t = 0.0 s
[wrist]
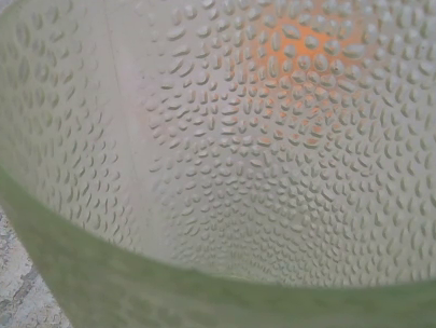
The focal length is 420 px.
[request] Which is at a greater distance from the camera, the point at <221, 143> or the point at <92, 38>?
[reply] The point at <221, 143>
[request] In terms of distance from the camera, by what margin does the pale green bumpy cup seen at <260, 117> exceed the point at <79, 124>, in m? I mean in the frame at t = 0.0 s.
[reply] Around 0.035 m
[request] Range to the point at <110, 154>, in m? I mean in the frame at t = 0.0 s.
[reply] Around 0.117 m
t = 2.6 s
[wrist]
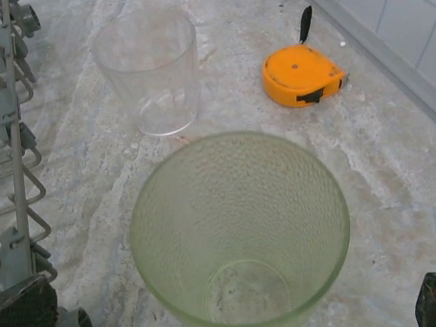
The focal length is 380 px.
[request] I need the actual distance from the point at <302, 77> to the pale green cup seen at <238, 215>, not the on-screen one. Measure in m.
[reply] Around 0.156 m
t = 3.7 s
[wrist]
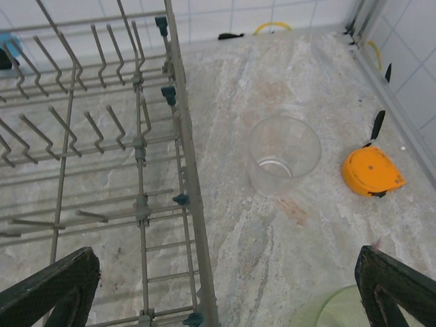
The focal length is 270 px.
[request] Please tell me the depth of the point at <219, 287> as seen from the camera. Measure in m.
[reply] Around 0.276 m
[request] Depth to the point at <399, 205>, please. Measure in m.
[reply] Around 0.316 m
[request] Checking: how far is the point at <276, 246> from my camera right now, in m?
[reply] Around 0.295 m
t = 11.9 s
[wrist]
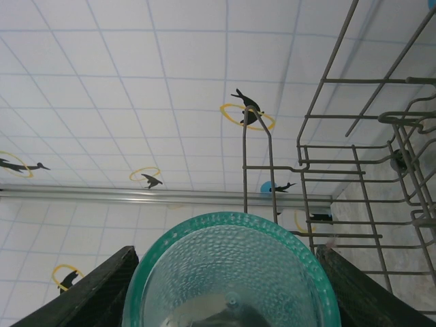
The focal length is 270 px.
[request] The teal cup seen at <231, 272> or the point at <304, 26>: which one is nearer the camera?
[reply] The teal cup seen at <231, 272>
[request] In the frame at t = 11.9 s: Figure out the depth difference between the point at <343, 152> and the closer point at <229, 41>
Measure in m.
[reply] Around 0.205 m
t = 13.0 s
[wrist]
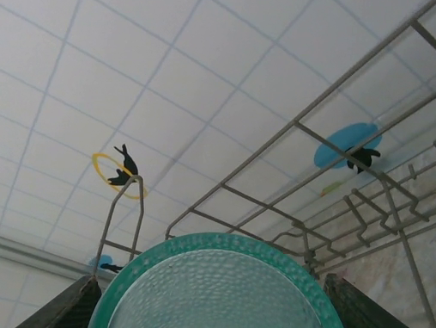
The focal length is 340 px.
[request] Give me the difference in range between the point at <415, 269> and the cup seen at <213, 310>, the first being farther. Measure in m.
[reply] Around 0.233 m
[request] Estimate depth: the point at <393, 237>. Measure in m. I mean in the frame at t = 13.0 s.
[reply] Around 0.352 m
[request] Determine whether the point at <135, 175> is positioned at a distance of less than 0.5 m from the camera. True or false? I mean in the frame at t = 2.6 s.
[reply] True
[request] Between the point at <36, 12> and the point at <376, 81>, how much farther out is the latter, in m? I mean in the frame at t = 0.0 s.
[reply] Around 0.034 m
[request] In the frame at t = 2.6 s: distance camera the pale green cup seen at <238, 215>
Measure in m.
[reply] Around 0.201 m
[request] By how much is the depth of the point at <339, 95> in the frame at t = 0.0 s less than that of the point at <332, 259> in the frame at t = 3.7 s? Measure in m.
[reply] 0.164 m
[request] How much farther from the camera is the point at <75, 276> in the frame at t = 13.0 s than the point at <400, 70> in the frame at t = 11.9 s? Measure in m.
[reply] 0.312 m
